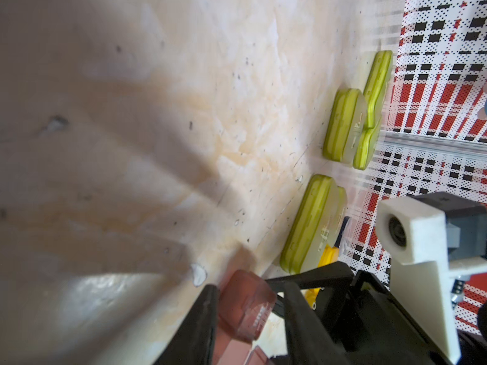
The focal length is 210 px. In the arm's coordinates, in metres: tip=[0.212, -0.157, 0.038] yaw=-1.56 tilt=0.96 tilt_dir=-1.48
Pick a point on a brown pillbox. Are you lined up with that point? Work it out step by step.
Brown pillbox: pixel (245, 311)
Going straight down, the gripper lands at: (206, 266)
Offset right in the picture ≈ 0.006 m
Offset up in the picture ≈ -0.023 m
Picture right, in the arm's axes = (cos(yaw), sin(yaw)) = (cos(-1.56), sin(-1.56)) = (0.011, -1.000)
Picture up, in the arm's axes = (-sin(yaw), cos(yaw)) = (1.000, 0.011)
Move = offset right × picture right + offset up × picture up = 0.006 × (0.011, -1.000) + (-0.023) × (1.000, 0.011) = (-0.023, -0.006) m
Target = tip + move = (0.212, -0.157) + (-0.023, -0.006) = (0.189, -0.163) m
Distance to move = √((-0.023)² + (-0.006)²) = 0.024 m
Lined up (within 0.02 m)? 0.024 ≥ 0.02, so no
